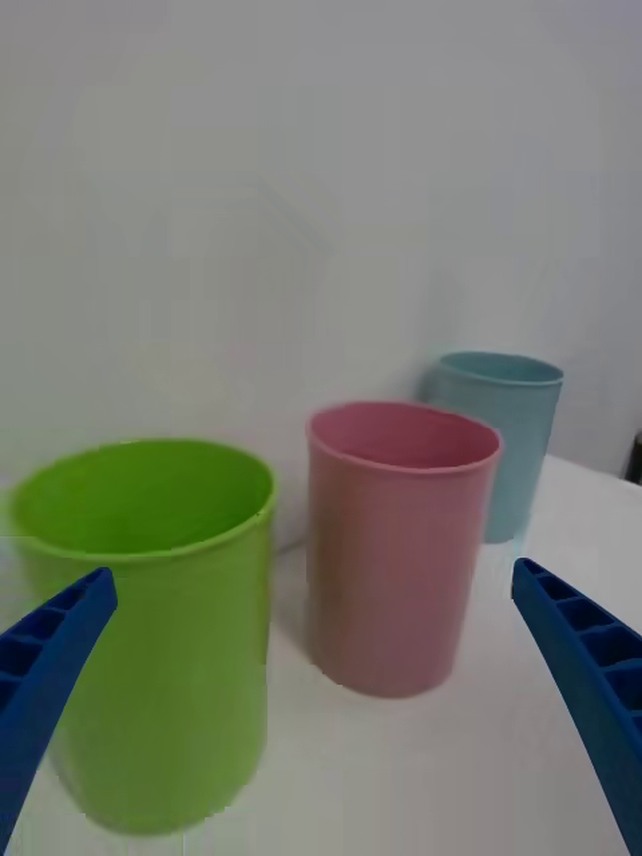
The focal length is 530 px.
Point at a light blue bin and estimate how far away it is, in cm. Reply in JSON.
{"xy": [508, 413], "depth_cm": 63.4}
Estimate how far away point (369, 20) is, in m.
0.517
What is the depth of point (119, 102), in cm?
39.3
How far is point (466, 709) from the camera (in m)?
0.443
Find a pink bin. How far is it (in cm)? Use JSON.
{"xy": [396, 575], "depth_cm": 40.9}
